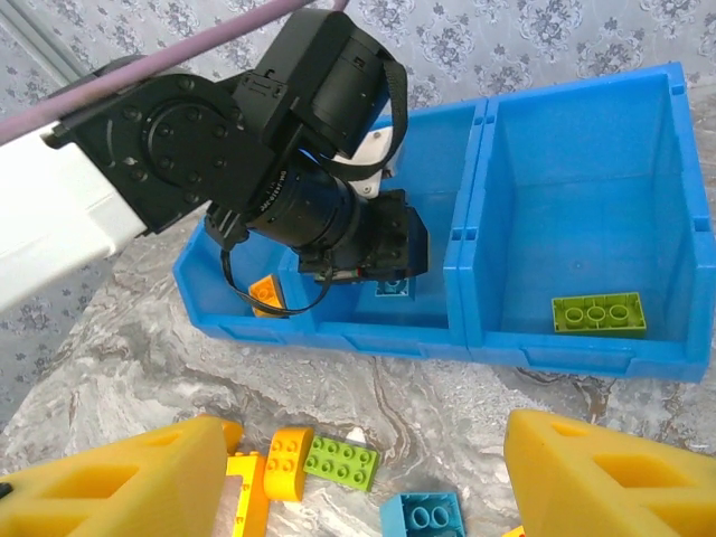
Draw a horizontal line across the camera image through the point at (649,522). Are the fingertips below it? no
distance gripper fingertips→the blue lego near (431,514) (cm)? 26.6
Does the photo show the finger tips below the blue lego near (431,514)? no
